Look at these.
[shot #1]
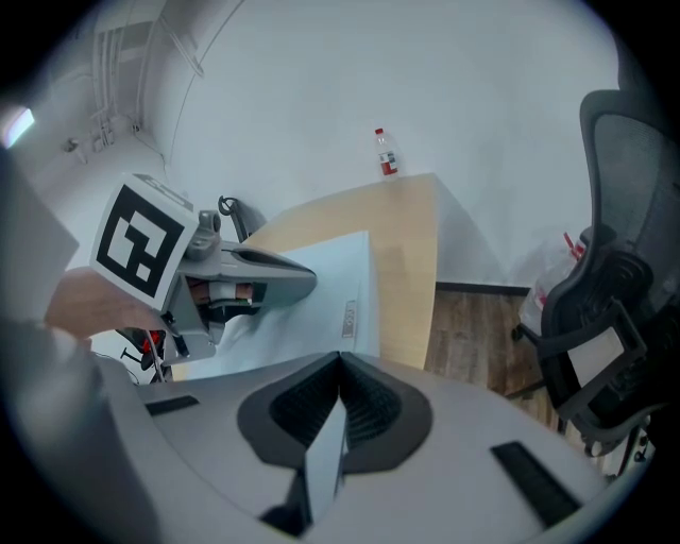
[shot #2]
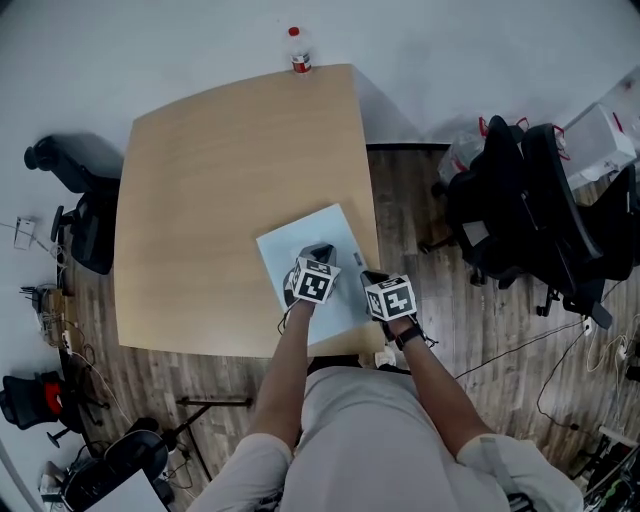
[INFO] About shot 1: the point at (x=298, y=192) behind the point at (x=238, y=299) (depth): 0.841 m
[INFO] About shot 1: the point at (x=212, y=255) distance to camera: 0.105 m
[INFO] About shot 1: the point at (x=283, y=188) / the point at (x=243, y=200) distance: 0.536 m
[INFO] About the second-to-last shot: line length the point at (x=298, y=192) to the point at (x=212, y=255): 1.011 m
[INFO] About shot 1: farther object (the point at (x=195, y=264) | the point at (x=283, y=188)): the point at (x=283, y=188)
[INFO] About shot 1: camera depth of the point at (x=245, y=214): 1.330 m
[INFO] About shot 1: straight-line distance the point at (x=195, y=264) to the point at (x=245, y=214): 1.580 m
